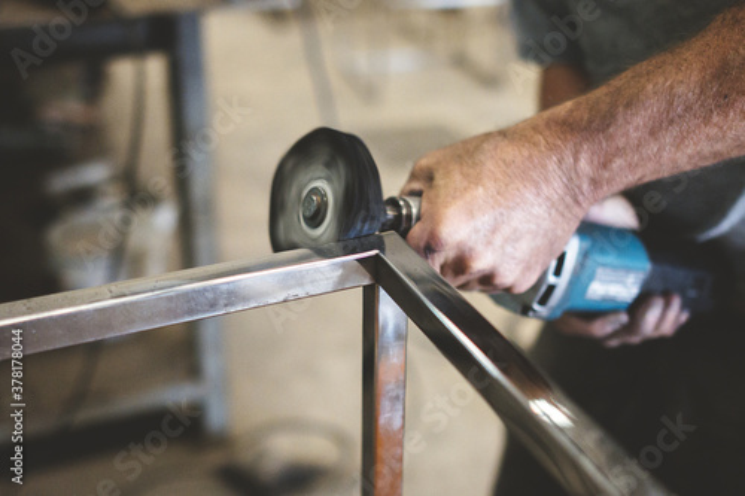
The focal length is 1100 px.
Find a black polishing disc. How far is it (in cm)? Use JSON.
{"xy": [325, 192], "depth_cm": 82.0}
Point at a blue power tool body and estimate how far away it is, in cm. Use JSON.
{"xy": [617, 276], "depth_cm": 96.3}
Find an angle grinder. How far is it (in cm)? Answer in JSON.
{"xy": [569, 280], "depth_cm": 94.1}
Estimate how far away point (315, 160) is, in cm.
83.8
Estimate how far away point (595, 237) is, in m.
0.945
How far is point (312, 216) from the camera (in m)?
0.837
